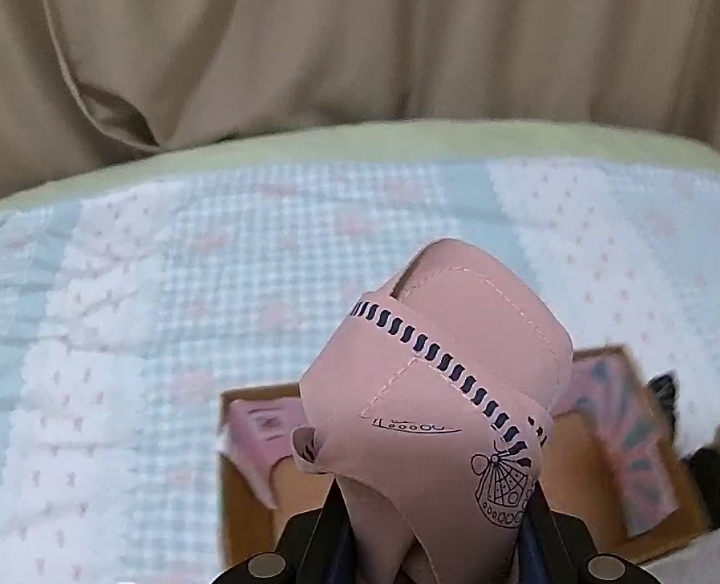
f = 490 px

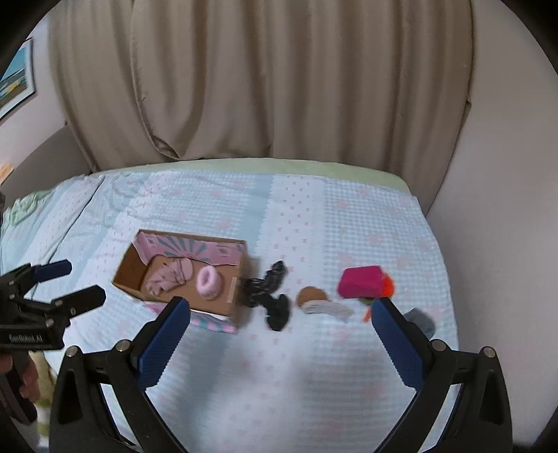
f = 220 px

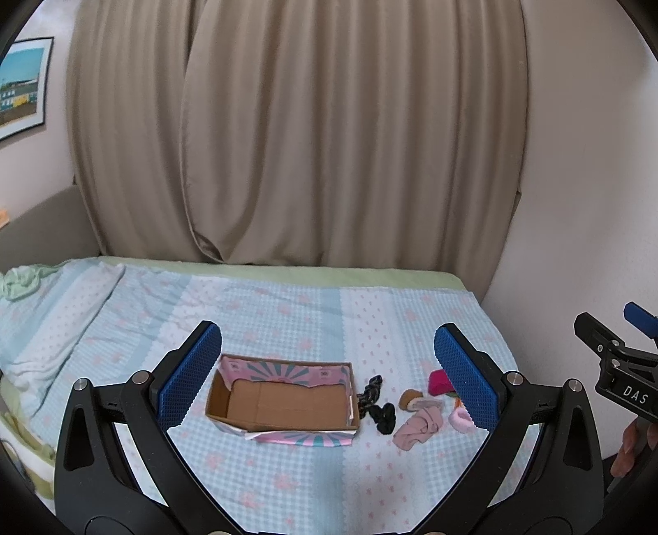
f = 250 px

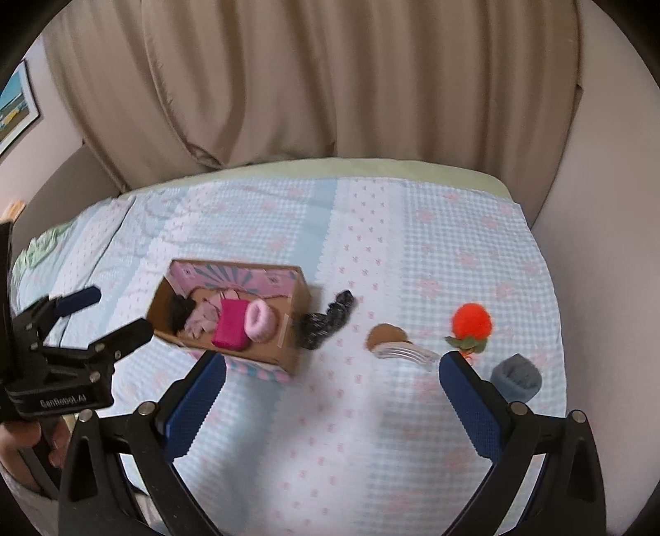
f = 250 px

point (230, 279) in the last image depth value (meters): 0.487
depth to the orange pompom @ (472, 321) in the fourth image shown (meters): 0.367
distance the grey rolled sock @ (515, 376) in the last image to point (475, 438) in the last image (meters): 0.321
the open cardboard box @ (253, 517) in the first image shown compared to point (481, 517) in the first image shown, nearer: point (481, 517) in the first image shown
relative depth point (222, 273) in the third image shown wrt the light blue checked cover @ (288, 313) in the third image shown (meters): 0.151
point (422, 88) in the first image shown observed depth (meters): 0.798
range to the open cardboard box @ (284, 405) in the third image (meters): 0.557
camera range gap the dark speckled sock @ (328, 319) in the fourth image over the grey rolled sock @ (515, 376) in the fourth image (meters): 0.140
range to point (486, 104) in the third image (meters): 0.622
